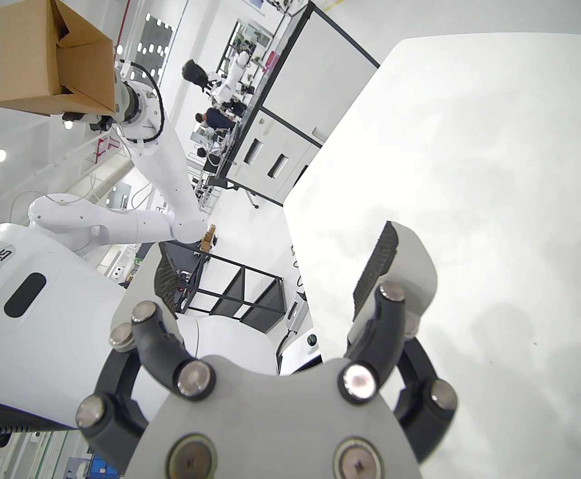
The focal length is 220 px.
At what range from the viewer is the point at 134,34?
16.048ft

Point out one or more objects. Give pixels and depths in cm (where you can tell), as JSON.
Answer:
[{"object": "white table", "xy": [455, 135], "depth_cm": 33.9}, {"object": "brown cardboard box", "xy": [49, 58]}]

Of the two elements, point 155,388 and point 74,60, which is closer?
point 74,60

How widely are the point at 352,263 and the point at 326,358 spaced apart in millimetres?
181

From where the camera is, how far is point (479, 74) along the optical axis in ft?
1.091

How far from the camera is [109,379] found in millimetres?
67

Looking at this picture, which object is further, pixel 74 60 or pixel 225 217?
pixel 225 217

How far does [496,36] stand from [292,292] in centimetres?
174.7

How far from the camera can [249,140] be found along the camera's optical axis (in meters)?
0.948

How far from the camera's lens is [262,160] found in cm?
101.3

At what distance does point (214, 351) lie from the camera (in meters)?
0.399

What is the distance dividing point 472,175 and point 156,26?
24.556 ft

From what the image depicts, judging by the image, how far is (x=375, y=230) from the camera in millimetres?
409

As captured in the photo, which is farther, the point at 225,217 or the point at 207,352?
the point at 225,217

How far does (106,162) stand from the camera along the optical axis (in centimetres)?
552.6

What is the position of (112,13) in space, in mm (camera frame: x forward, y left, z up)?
(4313, 3929, 4764)

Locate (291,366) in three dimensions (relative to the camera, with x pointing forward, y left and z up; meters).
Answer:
(0.918, -0.016, -0.606)

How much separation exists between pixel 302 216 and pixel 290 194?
0.158 metres
